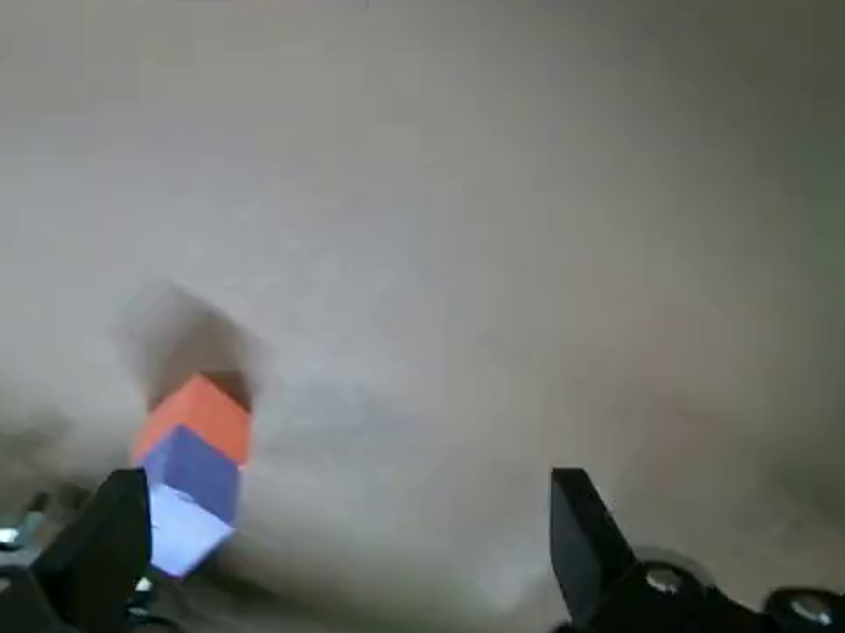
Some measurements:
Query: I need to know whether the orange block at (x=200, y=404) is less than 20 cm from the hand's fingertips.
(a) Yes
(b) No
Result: b
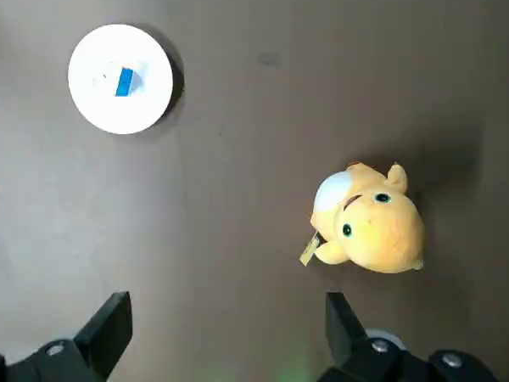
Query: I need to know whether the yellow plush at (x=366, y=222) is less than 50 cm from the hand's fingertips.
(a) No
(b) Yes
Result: b
